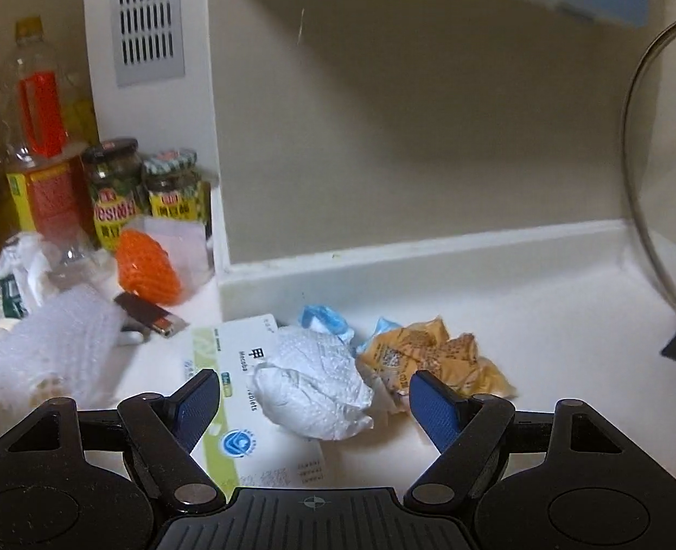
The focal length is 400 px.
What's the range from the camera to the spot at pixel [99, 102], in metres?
Approximately 0.379 m.
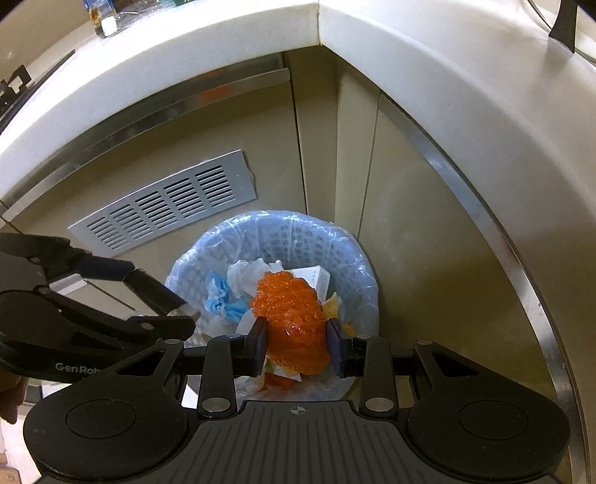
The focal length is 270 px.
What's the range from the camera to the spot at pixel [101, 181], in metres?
Approximately 0.226 m.
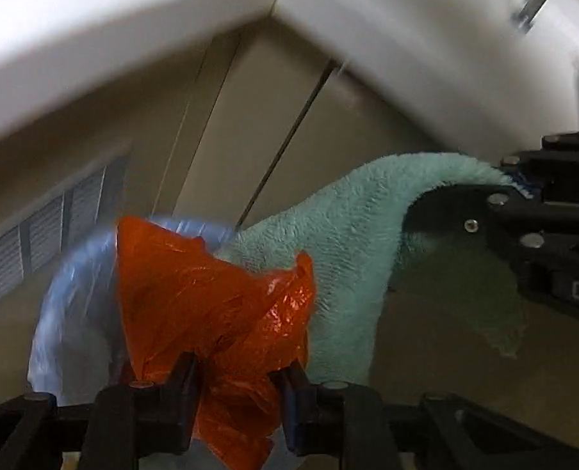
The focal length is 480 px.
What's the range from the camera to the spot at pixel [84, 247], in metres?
Approximately 0.355 m.
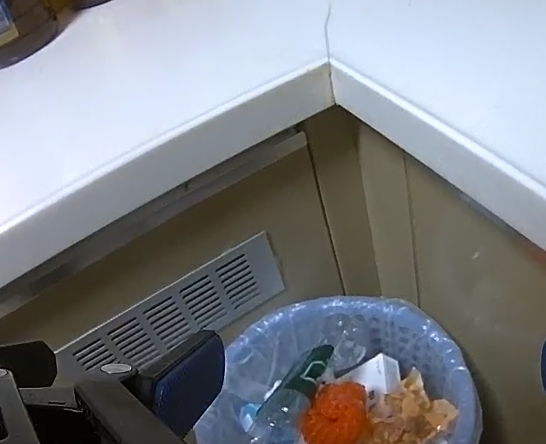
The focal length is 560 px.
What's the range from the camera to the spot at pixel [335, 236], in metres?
Approximately 0.545 m.
